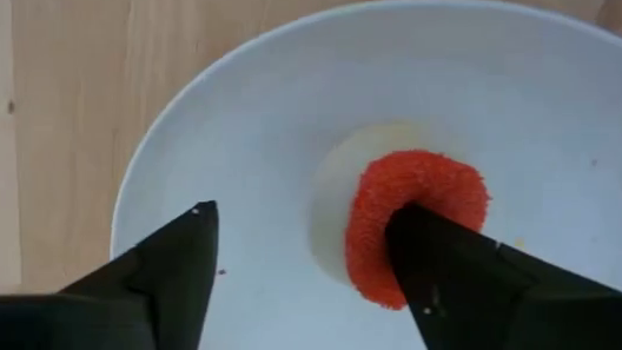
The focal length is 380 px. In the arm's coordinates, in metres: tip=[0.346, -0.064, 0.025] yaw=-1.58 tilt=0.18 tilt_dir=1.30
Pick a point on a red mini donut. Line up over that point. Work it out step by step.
Red mini donut: at (382, 199)
Spot straight below the gripper: (304, 176)
Gap right in the image ≈ 0.022 m
Gap up in the image ≈ 0.007 m (as if seen from straight overhead; perspective puts the point's pixel below the landing spot)
Image right, in the arm's axes = (cos(yaw), sin(yaw)) = (cos(-1.58), sin(-1.58)) = (-0.009, -1.000)
Image up, in the arm's axes = (-sin(yaw), cos(yaw)) = (1.000, -0.009)
Move = gap right × image right + gap up × image up = 0.022 × (-0.009, -1.000) + 0.007 × (1.000, -0.009) = (0.007, -0.022) m
New position = tip + move = (0.346, -0.064) + (0.007, -0.022) = (0.353, -0.086) m
Distance to move = √(0.007² + (-0.022)²) = 0.023 m
Lined up before the move (within 0.02 m)? 0.023 ≥ 0.02, so no
